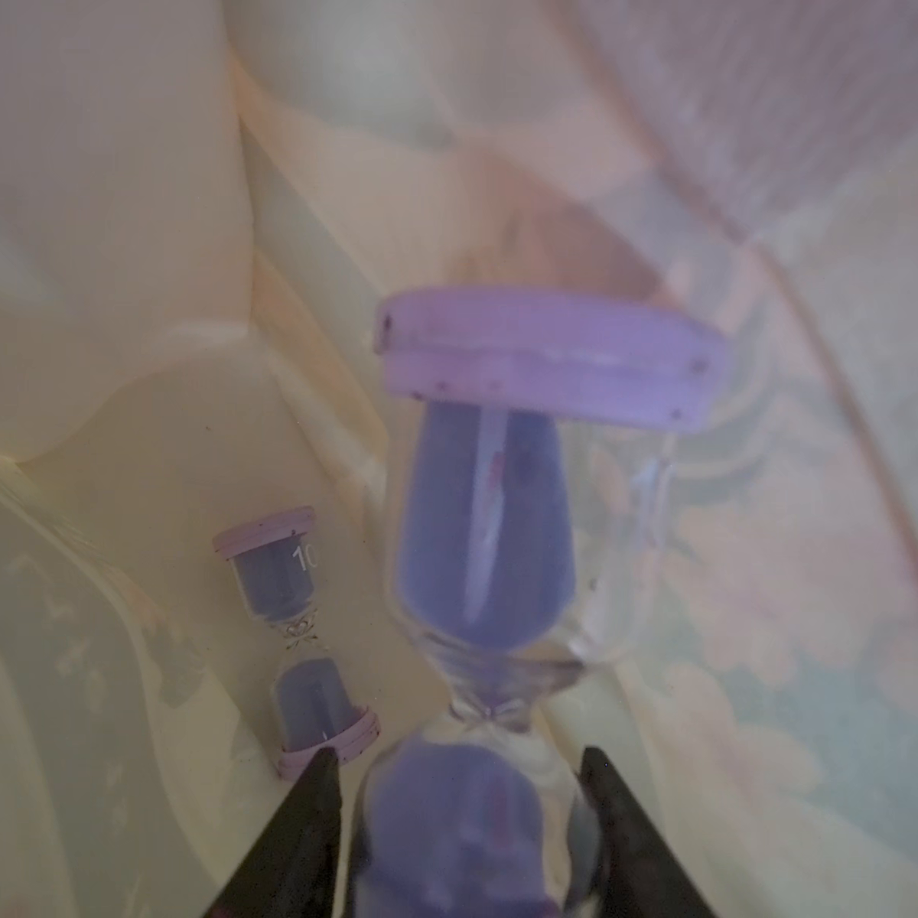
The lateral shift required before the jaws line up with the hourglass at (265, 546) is 88 mm to the left.
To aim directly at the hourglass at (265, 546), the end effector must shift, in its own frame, down.
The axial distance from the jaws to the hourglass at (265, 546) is 127 mm.
